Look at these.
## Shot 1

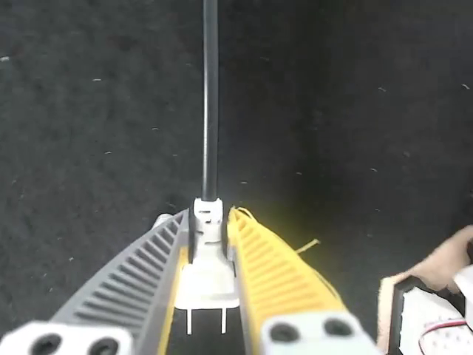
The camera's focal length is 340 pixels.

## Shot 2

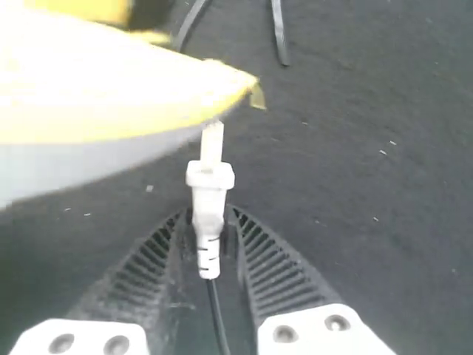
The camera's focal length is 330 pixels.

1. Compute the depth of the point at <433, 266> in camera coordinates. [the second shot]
0.205 m
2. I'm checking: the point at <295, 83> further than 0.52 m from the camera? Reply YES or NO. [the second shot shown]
NO
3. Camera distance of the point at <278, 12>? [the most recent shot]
0.225 m
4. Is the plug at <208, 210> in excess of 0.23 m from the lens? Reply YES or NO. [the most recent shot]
NO
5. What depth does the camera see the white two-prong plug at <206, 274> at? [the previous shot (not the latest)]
0.131 m
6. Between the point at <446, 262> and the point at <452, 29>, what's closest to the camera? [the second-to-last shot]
The point at <452, 29>
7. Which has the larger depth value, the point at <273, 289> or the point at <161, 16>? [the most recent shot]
The point at <161, 16>
